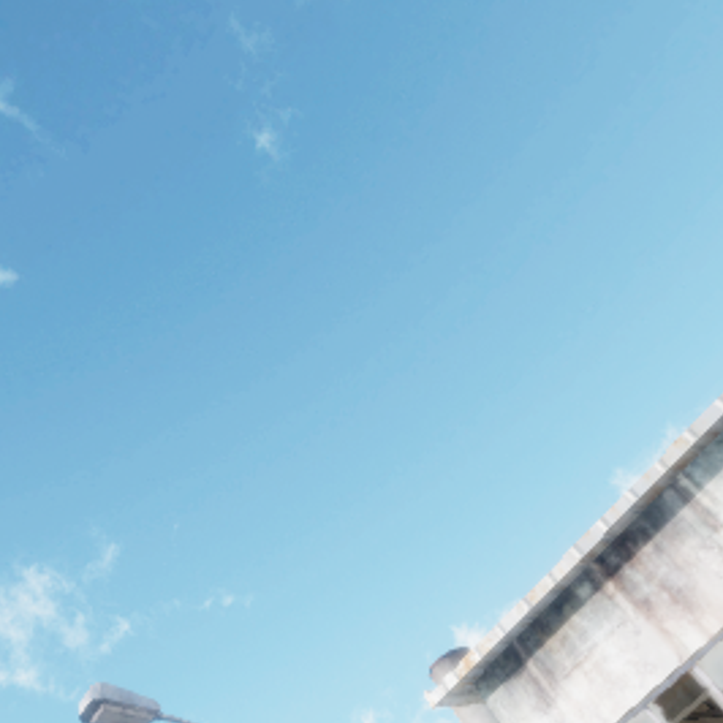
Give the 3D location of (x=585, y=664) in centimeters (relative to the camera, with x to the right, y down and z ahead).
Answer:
(327, 452, 1255)

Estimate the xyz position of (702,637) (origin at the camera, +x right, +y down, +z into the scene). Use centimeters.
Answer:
(454, 378, 1165)

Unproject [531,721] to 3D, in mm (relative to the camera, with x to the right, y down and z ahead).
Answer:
(2578, 5547, 12837)

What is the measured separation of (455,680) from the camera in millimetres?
13377

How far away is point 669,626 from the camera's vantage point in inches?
471

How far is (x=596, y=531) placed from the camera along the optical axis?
1257 cm

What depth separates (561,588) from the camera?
1298 centimetres

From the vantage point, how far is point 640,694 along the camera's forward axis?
39.2ft

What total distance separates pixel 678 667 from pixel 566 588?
1934 mm

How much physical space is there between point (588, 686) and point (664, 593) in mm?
1760

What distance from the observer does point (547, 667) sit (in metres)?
12.9

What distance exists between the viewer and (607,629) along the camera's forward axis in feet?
41.0

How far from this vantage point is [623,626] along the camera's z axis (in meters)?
12.4

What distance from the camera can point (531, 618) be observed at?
43.1ft
